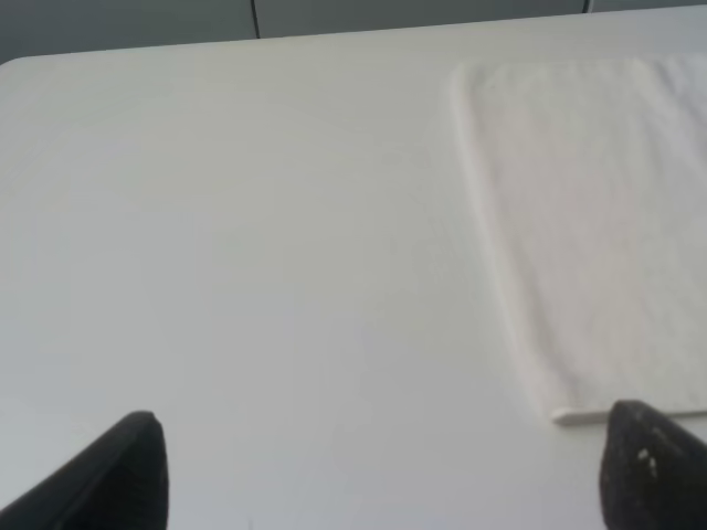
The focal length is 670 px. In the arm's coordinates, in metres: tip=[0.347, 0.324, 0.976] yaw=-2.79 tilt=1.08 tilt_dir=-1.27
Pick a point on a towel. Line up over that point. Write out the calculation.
Towel: pixel (597, 221)
Going straight down, the gripper lands: below the picture
Gap right in the picture ≈ 0.196 m
Gap up in the picture ≈ 0.287 m
Picture right, in the arm's axes = (cos(yaw), sin(yaw)) = (cos(-2.79), sin(-2.79)) = (-0.939, -0.344)
Picture up, in the arm's axes = (-sin(yaw), cos(yaw)) = (0.344, -0.939)
Move = gap right × picture right + gap up × picture up = 0.196 × (-0.939, -0.344) + 0.287 × (0.344, -0.939) = (-0.085, -0.337) m
Goal = tip + move = (0.347, 0.324) + (-0.085, -0.337) = (0.262, -0.013) m
Length of the move = √((-0.085)² + (-0.337)²) = 0.348 m
Lined up before moving (within 0.02 m)? 0.348 ≥ 0.02, so no
